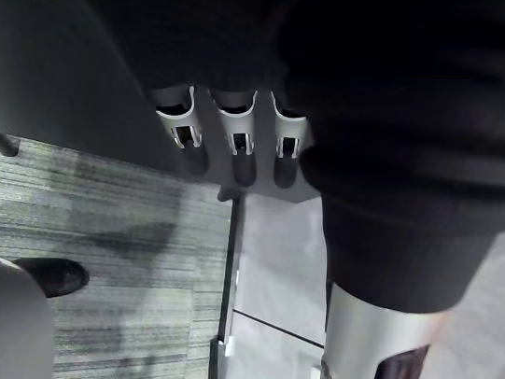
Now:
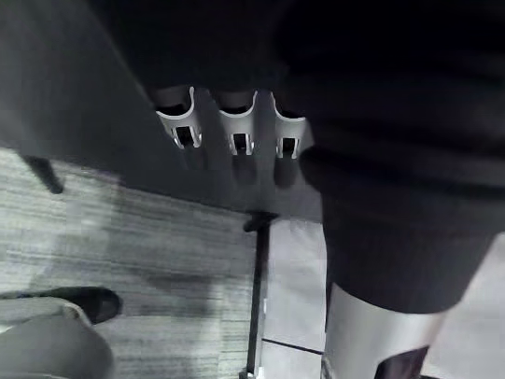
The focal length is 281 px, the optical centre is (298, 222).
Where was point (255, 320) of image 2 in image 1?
[227, 291]
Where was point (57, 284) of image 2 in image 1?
[16, 254]
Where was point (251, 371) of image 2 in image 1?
[222, 339]
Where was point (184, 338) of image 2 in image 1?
[155, 308]
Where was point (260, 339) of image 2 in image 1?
[231, 310]
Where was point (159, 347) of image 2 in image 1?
[128, 316]
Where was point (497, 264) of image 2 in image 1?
hidden
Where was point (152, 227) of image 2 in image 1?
[118, 196]
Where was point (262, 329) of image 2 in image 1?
[233, 301]
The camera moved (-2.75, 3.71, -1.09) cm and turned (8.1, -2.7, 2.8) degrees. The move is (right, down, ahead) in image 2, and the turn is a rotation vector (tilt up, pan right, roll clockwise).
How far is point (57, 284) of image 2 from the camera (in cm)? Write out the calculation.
Same point in image 1: (16, 254)
Lens distortion: small
Corrected for the turn = (16, 254) rotated by (-8.1, 2.7, -2.8) degrees = (37, 306)
Disparity in y = 306 - 284 = 22 px
Pixels from centre = 306 - 222 = 84 px
Depth = (focal length * move down - pixels from centre * move ahead) / disparity = (281 * 3.71 - 84 * (-1.09)) / 22 = (1042.51 - (-91.56)) / 22 = 1134.07 / 22 = 51.5 cm
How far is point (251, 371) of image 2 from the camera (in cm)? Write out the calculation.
Same point in image 1: (222, 339)
Lens distortion: small
Corrected for the turn = (222, 339) rotated by (-8.1, 2.7, -2.8) degrees = (238, 391)
Disparity in y = 391 - 371 = 20 px
Pixels from centre = 391 - 222 = 169 px
Depth = (focal length * move down - pixels from centre * move ahead) / disparity = (281 * 3.71 - 169 * (-1.09)) / 20 = (1042.51 - (-184.21)) / 20 = 1226.72 / 20 = 61.3 cm
